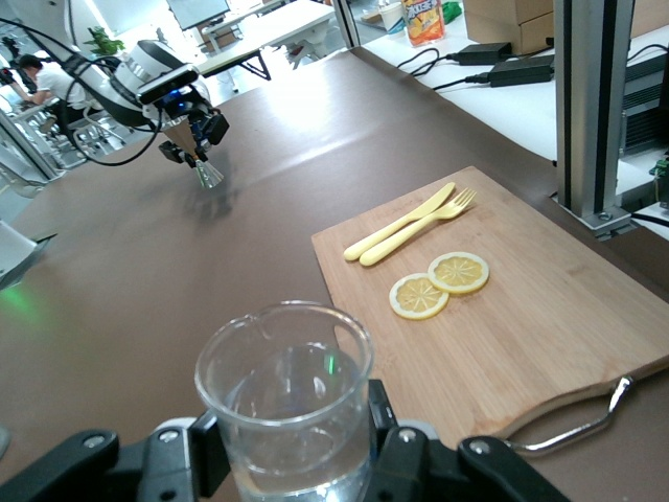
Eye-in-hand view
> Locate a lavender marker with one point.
There isn't a lavender marker in this view.
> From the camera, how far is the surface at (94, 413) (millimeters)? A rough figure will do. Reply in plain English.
Approximately 453 millimeters.
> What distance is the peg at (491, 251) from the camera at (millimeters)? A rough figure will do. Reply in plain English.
The camera can't see the peg from here.
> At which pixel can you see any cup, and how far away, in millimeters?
(284, 392), 155 millimeters
